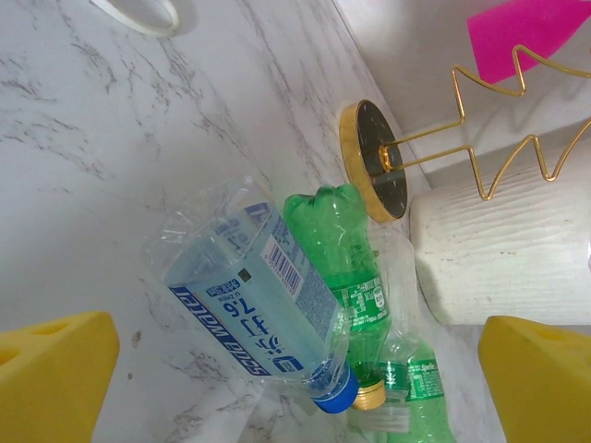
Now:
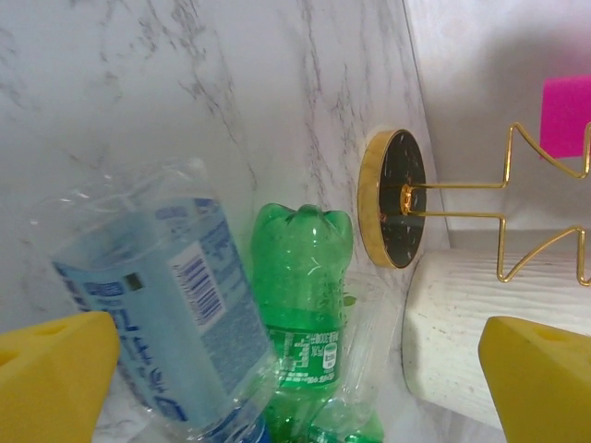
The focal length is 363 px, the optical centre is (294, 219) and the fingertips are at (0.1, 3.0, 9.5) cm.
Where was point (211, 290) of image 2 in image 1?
[290, 267]
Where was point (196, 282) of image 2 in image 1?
[280, 264]
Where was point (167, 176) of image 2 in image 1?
[234, 195]
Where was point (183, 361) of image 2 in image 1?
[289, 324]
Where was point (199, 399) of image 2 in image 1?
[306, 349]
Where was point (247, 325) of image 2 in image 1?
[319, 287]
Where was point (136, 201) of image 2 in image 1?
[217, 221]
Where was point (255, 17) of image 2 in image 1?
[224, 48]
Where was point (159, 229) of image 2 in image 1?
[247, 233]
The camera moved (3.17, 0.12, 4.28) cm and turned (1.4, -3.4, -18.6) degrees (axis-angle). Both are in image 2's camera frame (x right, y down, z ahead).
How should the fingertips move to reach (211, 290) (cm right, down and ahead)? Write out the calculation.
In image 1: (290, 267)
Lens distortion: small
Without the rotation = (290, 267) rotated by (-1.4, 3.4, 18.6) degrees = (295, 276)
Parallax in x = 295 - 211 = 84 px
Pixels from centre = 295 - 294 = 1 px
Depth = (focal length · move right - pixels from centre · move ahead) / parallax = (363 · 3.17 - 1 · 4.28) / 84 = (1150.71 - 4.28) / 84 = 1146.43 / 84 = 13.6 cm
Right of the camera = (x - centre x) · depth / focal length = (211 - 294) · 13.6 / 363 = -3.1 cm
Down from the camera = (y - centre y) · depth / focal length = (290 - 219) · 13.6 / 363 = 2.7 cm
Offset = (right, down, depth) - fingertips = (-3.1, 2.7, 13.6) - (0.1, 3.0, 9.5) = (-3.2, -0.3, 4.1) cm
Between the fingers? no
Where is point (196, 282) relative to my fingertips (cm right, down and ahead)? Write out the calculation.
In image 1: (280, 264)
Lens distortion: small
Without the rotation = (280, 264) rotated by (-1.4, 3.4, 18.6) degrees = (286, 269)
Parallax in x = 286 - 196 = 90 px
Pixels from centre = 286 - 294 = -8 px
Depth = (focal length · move right - pixels from centre · move ahead) / parallax = (363 · 3.17 - (-8) · 4.28) / 90 = (1150.71 - (-34.24)) / 90 = 1184.95 / 90 = 13.2 cm
Right of the camera = (x - centre x) · depth / focal length = (196 - 294) · 13.2 / 363 = -3.6 cm
Down from the camera = (y - centre y) · depth / focal length = (282 - 219) · 13.2 / 363 = 2.3 cm
Offset = (right, down, depth) - fingertips = (-3.6, 2.3, 13.2) - (0.1, 3.0, 9.5) = (-3.7, -0.7, 3.7) cm
Between the fingers? no
